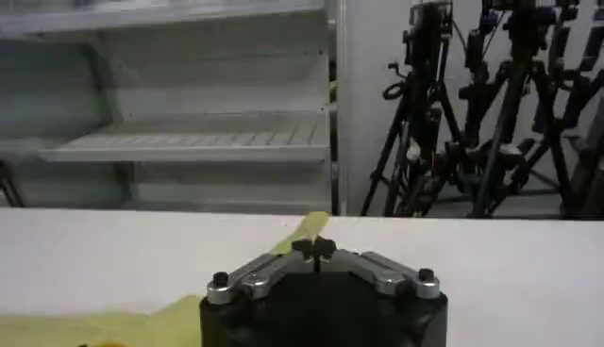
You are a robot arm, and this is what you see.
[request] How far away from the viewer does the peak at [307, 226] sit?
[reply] 36.6 cm
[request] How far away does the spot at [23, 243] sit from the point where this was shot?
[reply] 38.4 cm
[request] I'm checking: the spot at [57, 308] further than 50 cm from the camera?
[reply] no
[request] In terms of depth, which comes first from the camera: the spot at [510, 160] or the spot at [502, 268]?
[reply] the spot at [502, 268]
